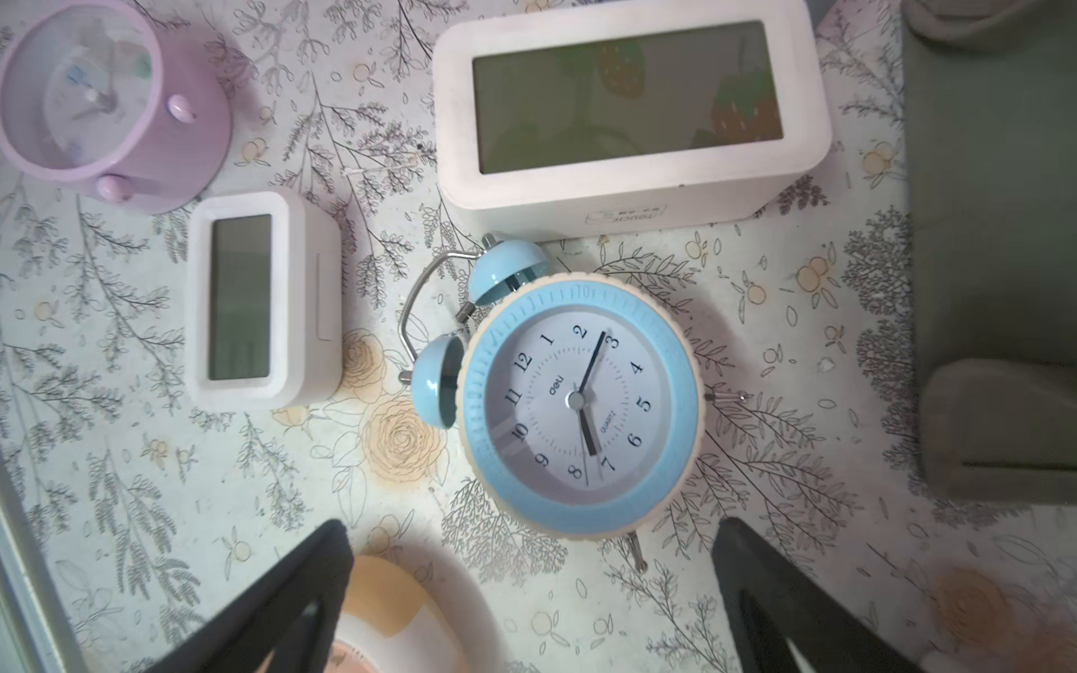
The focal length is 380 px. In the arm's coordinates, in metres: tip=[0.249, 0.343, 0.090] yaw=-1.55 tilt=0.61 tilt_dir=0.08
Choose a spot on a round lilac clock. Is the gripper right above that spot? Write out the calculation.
Round lilac clock: at (99, 98)
Going straight down, the gripper lands at: (537, 513)
Error right in the image ~ -0.204 m
Error up in the image ~ 0.157 m
Image right, in the arm's axes = (cos(yaw), sin(yaw)) = (cos(-1.55), sin(-1.55)) = (0.021, -1.000)
Image up, in the arm's axes = (-sin(yaw), cos(yaw)) = (1.000, 0.021)
Move = error right * image right + error up * image up = -0.204 * (0.021, -1.000) + 0.157 * (1.000, 0.021) = (0.153, 0.207) m
Target = tip + move = (0.249, 0.343) + (0.153, 0.207) = (0.402, 0.550) m
Distance to move = sqrt(0.153**2 + 0.207**2) = 0.257 m
Lined up (within 0.02 m)? 0.257 >= 0.02, so no
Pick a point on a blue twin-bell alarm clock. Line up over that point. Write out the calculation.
Blue twin-bell alarm clock: at (582, 401)
Going straight down, the gripper lands at: (537, 513)
Error right in the image ~ 0.015 m
Error up in the image ~ 0.033 m
Image right, in the arm's axes = (cos(yaw), sin(yaw)) = (cos(-1.55), sin(-1.55)) = (0.021, -1.000)
Image up, in the arm's axes = (-sin(yaw), cos(yaw)) = (1.000, 0.021)
Move = error right * image right + error up * image up = 0.015 * (0.021, -1.000) + 0.033 * (1.000, 0.021) = (0.033, -0.014) m
Target = tip + move = (0.249, 0.343) + (0.033, -0.014) = (0.282, 0.329) m
Distance to move = sqrt(0.033**2 + (-0.014)**2) = 0.036 m
Lined up before the move (within 0.02 m)? 0.036 >= 0.02, so no
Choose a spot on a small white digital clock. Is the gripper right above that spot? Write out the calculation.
Small white digital clock: at (263, 304)
Going straight down, the gripper lands at: (537, 513)
Error right in the image ~ -0.116 m
Error up in the image ~ 0.067 m
Image right, in the arm's axes = (cos(yaw), sin(yaw)) = (cos(-1.55), sin(-1.55)) = (0.021, -1.000)
Image up, in the arm's axes = (-sin(yaw), cos(yaw)) = (1.000, 0.021)
Move = error right * image right + error up * image up = -0.116 * (0.021, -1.000) + 0.067 * (1.000, 0.021) = (0.065, 0.117) m
Target = tip + move = (0.249, 0.343) + (0.065, 0.117) = (0.314, 0.460) m
Distance to move = sqrt(0.065**2 + 0.117**2) = 0.134 m
Lined up (within 0.02 m)? 0.134 >= 0.02, so no
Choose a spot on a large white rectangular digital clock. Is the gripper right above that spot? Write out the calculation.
Large white rectangular digital clock: at (629, 110)
Going straight down, the gripper lands at: (537, 513)
Error right in the image ~ 0.032 m
Error up in the image ~ 0.130 m
Image right, in the arm's axes = (cos(yaw), sin(yaw)) = (cos(-1.55), sin(-1.55)) = (0.021, -1.000)
Image up, in the arm's axes = (-sin(yaw), cos(yaw)) = (1.000, 0.021)
Move = error right * image right + error up * image up = 0.032 * (0.021, -1.000) + 0.130 * (1.000, 0.021) = (0.131, -0.029) m
Target = tip + move = (0.249, 0.343) + (0.131, -0.029) = (0.380, 0.314) m
Distance to move = sqrt(0.131**2 + (-0.029)**2) = 0.134 m
Lined up (within 0.02 m)? 0.134 >= 0.02, so no
